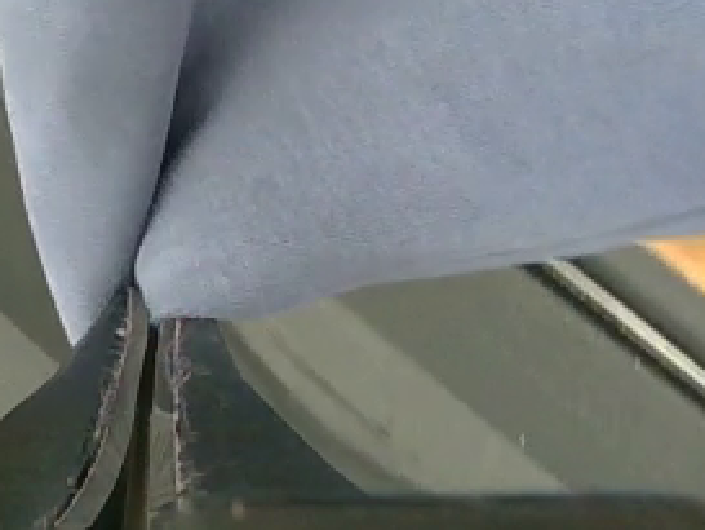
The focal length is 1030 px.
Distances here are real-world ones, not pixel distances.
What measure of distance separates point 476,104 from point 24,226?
6.24 inches

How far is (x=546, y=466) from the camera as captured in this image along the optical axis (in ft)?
0.880

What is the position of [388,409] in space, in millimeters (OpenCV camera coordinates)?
(9, 38, 279)

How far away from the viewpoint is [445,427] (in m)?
0.275

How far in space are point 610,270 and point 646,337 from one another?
0.018 meters

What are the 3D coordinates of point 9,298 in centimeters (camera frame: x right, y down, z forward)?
(-11.0, 1.1, 31.7)

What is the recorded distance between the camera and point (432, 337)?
0.268 m

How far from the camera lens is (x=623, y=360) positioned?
0.252 metres

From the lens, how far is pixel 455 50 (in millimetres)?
211

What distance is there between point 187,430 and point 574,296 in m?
0.174

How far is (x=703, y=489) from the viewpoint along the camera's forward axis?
256 mm

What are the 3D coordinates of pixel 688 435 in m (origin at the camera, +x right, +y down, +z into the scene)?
(0.076, 0.039, 0.253)

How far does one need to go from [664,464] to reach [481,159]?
0.309ft

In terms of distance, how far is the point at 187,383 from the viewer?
0.339ft

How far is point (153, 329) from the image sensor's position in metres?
0.123

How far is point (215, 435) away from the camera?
0.090 meters
